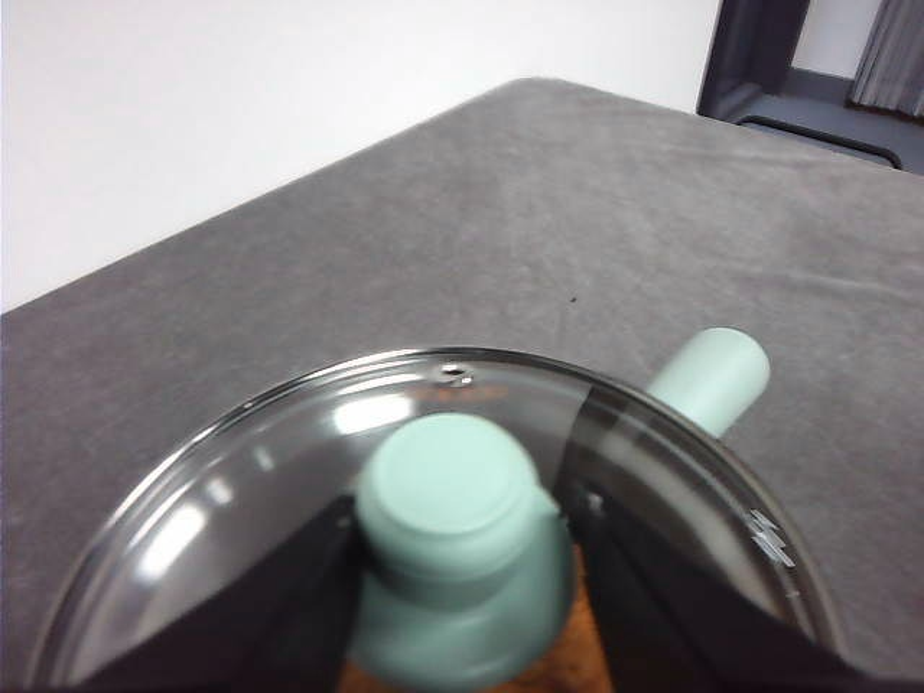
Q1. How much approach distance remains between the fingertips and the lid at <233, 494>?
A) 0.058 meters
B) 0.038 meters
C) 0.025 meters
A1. B) 0.038 meters

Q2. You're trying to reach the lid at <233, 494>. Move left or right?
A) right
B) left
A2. B) left

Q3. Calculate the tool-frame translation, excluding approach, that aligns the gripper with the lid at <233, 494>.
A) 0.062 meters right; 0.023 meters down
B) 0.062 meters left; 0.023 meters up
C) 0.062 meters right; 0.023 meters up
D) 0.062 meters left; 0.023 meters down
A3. D) 0.062 meters left; 0.023 meters down

